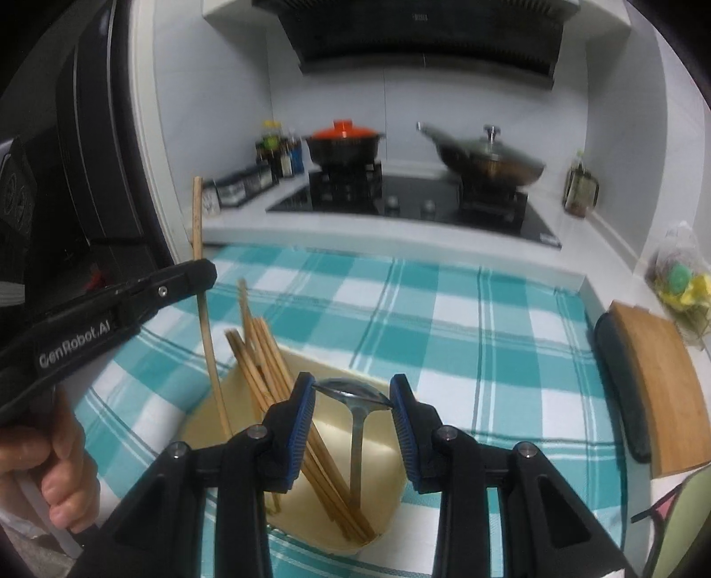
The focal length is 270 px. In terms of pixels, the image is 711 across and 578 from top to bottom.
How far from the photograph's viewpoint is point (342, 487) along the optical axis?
0.662ft

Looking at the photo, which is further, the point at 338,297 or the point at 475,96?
the point at 475,96

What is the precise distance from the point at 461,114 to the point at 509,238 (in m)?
0.572

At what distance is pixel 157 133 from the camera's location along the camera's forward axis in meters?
0.469

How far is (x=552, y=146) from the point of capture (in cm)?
65.3

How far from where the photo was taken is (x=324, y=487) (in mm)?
196

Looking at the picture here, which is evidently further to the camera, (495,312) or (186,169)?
(186,169)

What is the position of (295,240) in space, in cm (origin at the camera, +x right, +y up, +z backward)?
(-12.5, 15.1, -59.2)

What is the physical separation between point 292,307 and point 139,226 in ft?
2.218

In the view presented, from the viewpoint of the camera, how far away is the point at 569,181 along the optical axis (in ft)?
2.154

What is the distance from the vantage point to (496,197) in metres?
0.602

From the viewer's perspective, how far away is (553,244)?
48.2cm

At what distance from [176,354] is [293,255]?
0.324 meters

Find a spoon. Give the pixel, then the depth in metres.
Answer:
(355, 395), 0.120 metres

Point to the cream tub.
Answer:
(284, 524)

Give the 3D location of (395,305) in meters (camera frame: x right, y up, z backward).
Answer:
(0.072, 0.003, -0.443)

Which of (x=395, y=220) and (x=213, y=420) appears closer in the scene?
(x=213, y=420)

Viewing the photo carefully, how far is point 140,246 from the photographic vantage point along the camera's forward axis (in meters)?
0.722

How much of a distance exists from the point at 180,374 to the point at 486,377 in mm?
444
